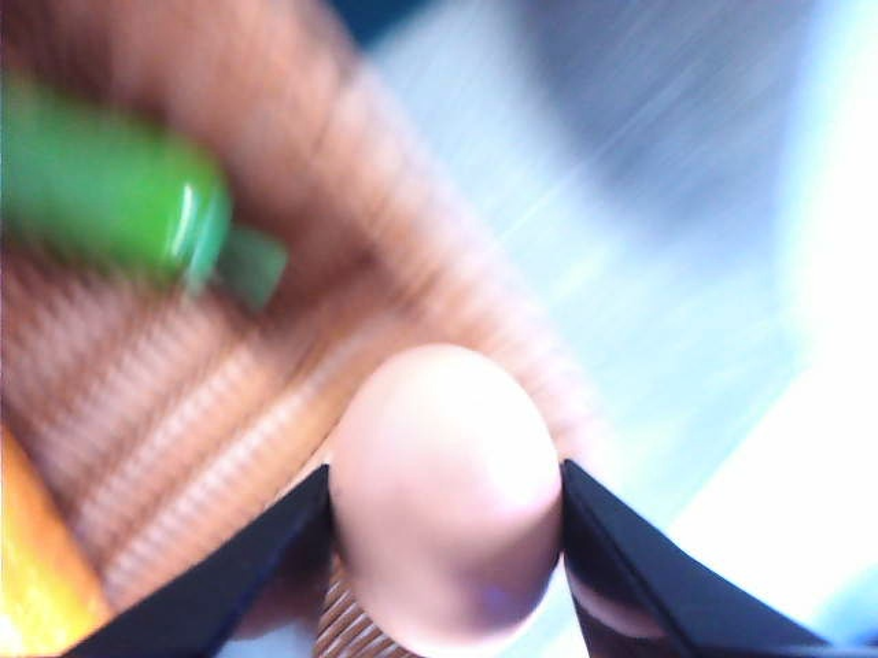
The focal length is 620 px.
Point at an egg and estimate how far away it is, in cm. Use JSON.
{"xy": [447, 492], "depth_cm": 9.0}
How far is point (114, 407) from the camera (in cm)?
17.8
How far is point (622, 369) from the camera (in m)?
0.254
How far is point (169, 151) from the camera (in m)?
0.154
